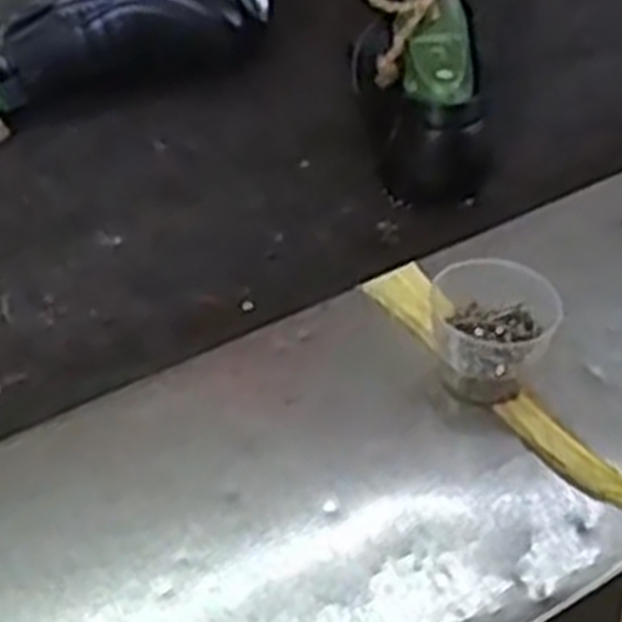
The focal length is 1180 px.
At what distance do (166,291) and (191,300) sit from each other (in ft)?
0.055

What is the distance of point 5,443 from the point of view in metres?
0.565

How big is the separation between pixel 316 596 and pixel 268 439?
9.1cm

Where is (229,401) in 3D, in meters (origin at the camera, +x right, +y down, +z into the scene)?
(-0.039, 0.044, 0.583)

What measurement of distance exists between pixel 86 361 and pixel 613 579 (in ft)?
1.019

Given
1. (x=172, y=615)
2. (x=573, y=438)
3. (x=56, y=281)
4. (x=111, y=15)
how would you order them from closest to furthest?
(x=172, y=615) → (x=573, y=438) → (x=56, y=281) → (x=111, y=15)

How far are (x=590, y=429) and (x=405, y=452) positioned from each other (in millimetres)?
94

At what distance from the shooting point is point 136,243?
2.456ft

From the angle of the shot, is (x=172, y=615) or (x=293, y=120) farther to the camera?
(x=293, y=120)

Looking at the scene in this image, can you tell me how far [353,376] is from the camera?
1.982 ft

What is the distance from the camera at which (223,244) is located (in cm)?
75.0

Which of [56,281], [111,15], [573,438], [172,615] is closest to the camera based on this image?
[172,615]

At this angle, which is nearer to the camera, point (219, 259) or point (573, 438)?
point (573, 438)

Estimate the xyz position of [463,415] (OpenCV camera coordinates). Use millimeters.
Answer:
(76, 53, 588)

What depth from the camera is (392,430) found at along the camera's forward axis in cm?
57.7

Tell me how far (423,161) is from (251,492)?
0.290 metres

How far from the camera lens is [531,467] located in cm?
55.7

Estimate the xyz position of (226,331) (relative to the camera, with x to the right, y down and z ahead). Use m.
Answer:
(-0.048, 0.012, 0.688)

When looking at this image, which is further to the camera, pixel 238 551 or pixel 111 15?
pixel 111 15

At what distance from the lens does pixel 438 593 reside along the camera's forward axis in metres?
0.504

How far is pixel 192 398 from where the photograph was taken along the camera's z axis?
1.913 feet

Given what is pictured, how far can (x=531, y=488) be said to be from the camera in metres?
0.547

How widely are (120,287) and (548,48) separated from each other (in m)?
0.415
